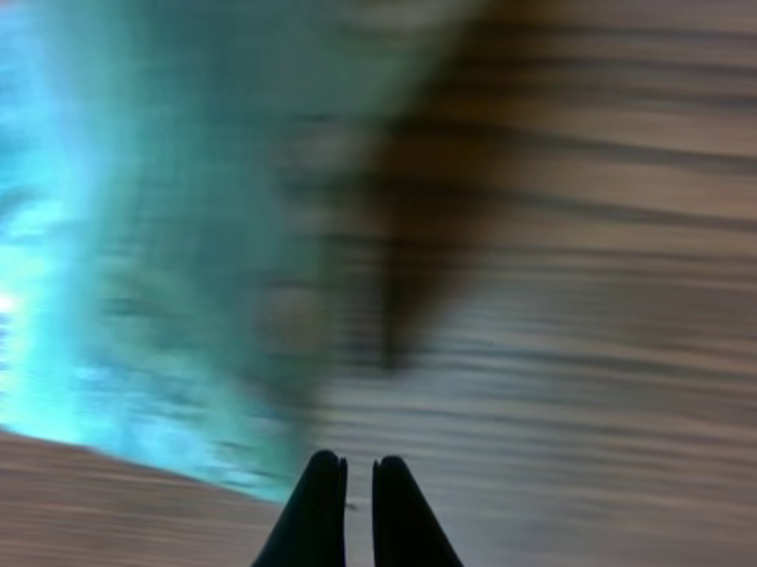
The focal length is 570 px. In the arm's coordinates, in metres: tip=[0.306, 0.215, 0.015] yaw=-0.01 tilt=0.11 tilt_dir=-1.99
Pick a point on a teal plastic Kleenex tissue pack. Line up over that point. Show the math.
Teal plastic Kleenex tissue pack: pixel (106, 118)
Going straight down, the gripper lands at: (381, 399)
Error right in the picture ≈ -0.042 m
Error up in the picture ≈ 0.055 m
Picture right, in the arm's axes = (cos(yaw), sin(yaw)) = (cos(-0.01), sin(-0.01)) = (1.000, -0.010)
Picture up, in the arm's axes = (-sin(yaw), cos(yaw)) = (0.010, 1.000)
Move = error right × picture right + error up × picture up = -0.042 × (1.000, -0.010) + 0.055 × (0.010, 1.000) = (-0.041, 0.055) m
Goal = tip + move = (0.306, 0.215) + (-0.041, 0.055) = (0.265, 0.270) m
Distance to move = √((-0.041)² + 0.055²) = 0.069 m
Lined up before the move (within 0.02 m)? 0.069 ≥ 0.02, so no
